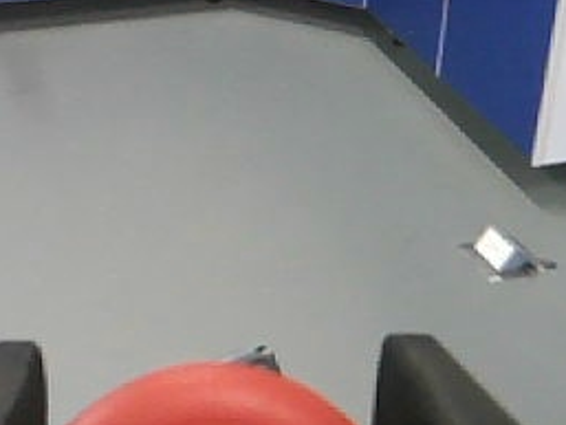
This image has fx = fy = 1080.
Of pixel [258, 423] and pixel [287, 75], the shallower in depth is pixel [258, 423].
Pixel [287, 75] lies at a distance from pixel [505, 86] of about 0.6 m.
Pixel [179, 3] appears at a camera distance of 2.9 m.
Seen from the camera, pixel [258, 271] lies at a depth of 1.9 m.
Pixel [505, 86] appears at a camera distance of 2.1 m.
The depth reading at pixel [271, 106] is 2.4 m.
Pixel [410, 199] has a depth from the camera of 2.1 m.
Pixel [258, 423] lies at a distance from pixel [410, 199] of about 2.0 m.
